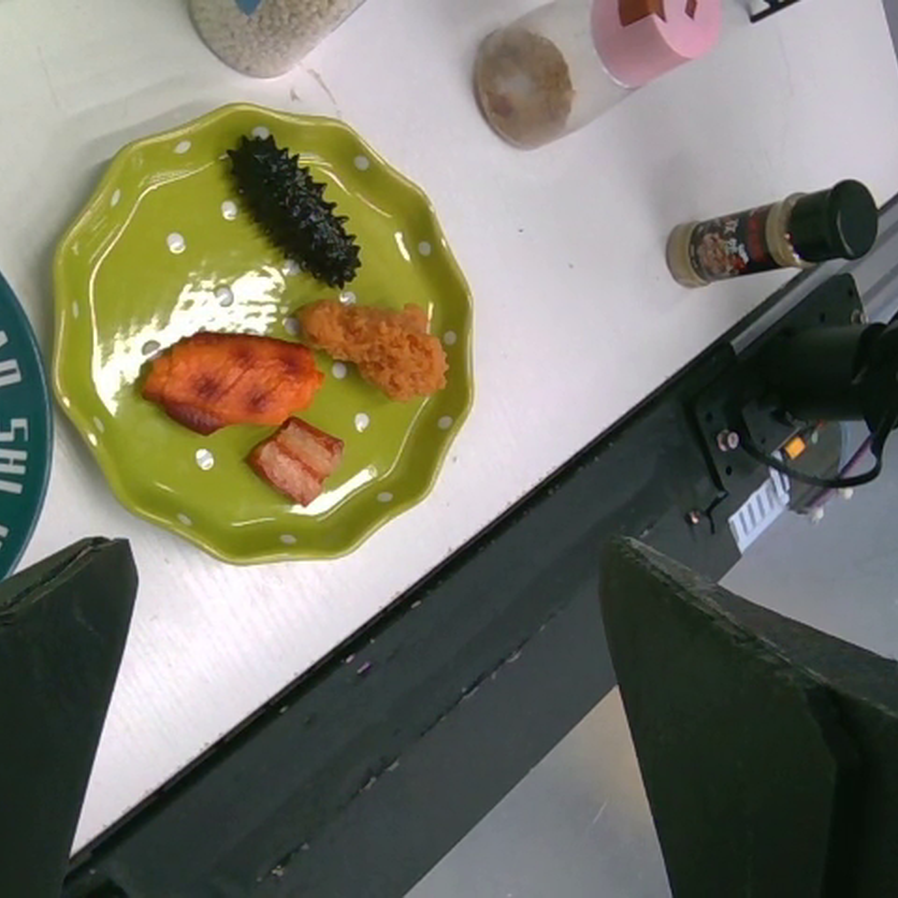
Q: If someone subtracted the length of the black-capped spice bottle @ (812, 229) from the length of the green dotted plate @ (174, 272) and got a positive number, did they make an error?
A) no B) yes
A: A
Q: To keep the part of the green dotted plate @ (174, 272) in view, which half of the photo should you cover, the left or right?
A) right B) left
A: A
Q: Which image half, left or right, should the arm drop a lid in so it shares a side with the black-capped spice bottle @ (812, 229)?
A) left B) right
A: B
